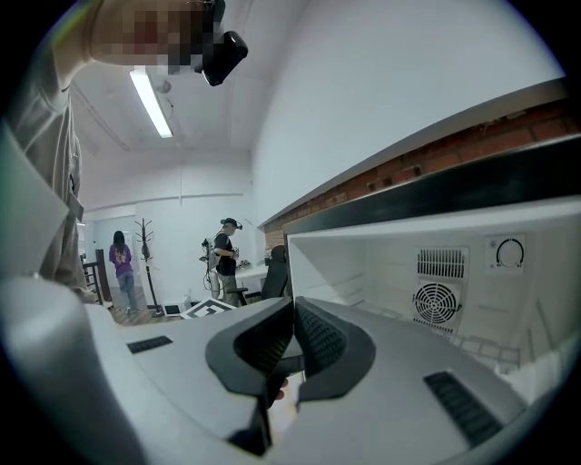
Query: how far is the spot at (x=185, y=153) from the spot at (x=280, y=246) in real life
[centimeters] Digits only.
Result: 287
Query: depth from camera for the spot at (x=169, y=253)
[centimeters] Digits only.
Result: 204
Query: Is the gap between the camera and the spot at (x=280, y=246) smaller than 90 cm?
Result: No.
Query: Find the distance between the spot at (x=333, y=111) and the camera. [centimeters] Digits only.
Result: 45
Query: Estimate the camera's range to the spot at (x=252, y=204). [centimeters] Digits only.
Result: 274
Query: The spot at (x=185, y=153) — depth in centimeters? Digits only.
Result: 219
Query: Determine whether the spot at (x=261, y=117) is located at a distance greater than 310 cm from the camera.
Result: No.
